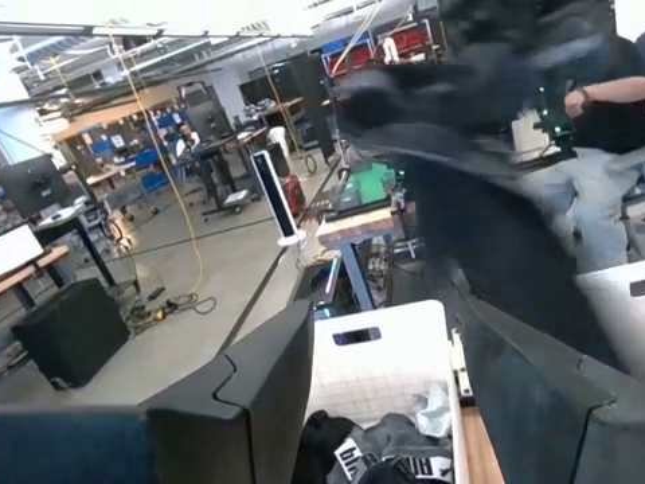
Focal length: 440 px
Work out how far point <28, 71> is from point <90, 92>. (Unit: m) No need to be exact.
Best guess: 0.6 metres.

What's the distance from my viewpoint to point <36, 391> (m)? No need to be exact.
About 3.3 metres from the camera.

Who is nearer to the camera, point <34, 66> or point <599, 28>?
I'd say point <599, 28>.

Let me know the depth of point <90, 92>. (Unit: m) No need to be exact.
It's about 5.4 metres away.

In the actual world, point <599, 28> is how far from point <364, 260> (m)? No need to be exact.
Looks like 1.7 metres.

How far is point <534, 410> away from point <34, 66> (m)? No need to be exact.
~6.3 metres

What distance separates point <28, 71> from the camera (m)? No need to be exact.
Looks like 5.1 metres.

Point <364, 260>: less than 4 metres from camera? (Y/N)
Y

